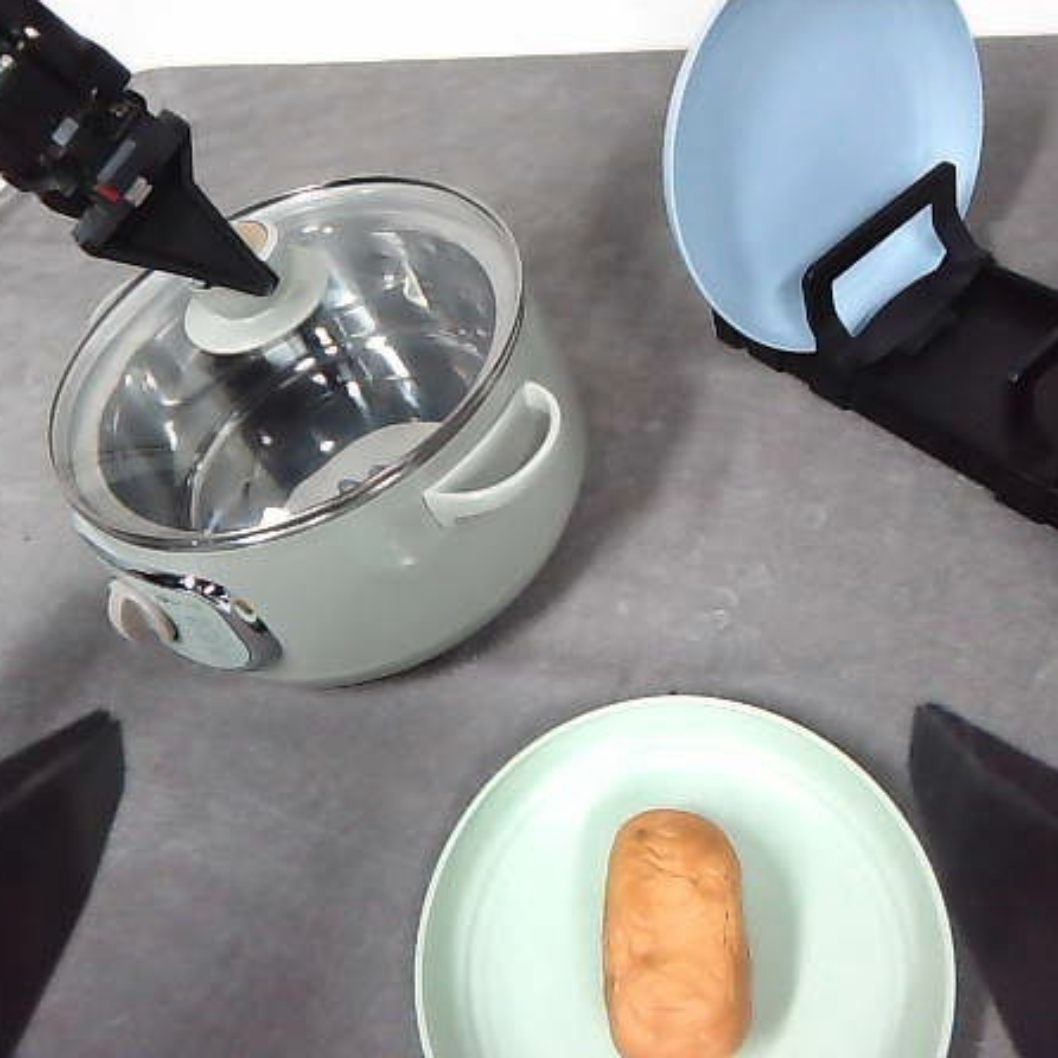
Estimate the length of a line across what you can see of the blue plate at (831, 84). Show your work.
Real size: about 18.6 cm
Edges: (684, 249), (954, 4)
Size in pixels = sqrt((954 - 684)^2 + (249 - 4)^2) = 365 px
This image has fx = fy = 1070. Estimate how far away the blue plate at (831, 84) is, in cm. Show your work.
Distance = focal length * real size / size in pixels = 1070 * 18.6 / 365 = 54.5 cm
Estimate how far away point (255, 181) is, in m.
0.878
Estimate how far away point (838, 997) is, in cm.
39.0
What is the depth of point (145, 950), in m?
0.484
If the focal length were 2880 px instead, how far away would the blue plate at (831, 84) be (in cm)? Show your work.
Distance = focal length * real size / size in pixels = 2880 * 18.6 / 365 = 146.8 cm
